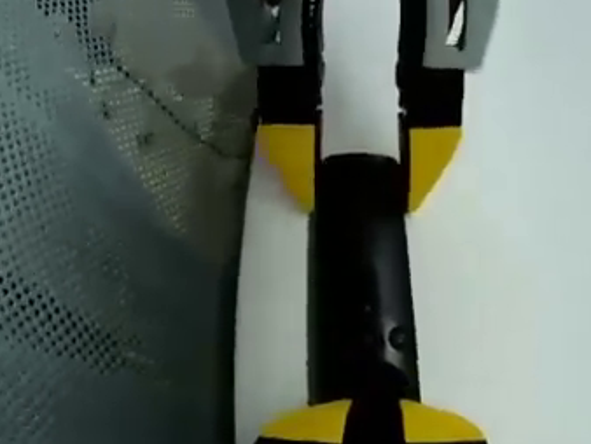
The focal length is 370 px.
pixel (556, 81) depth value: 19.5 cm
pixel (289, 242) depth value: 16.3 cm
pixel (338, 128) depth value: 18.9 cm
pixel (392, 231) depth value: 14.5 cm
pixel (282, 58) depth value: 11.6 cm
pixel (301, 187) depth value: 14.9 cm
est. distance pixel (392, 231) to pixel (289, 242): 4.6 cm
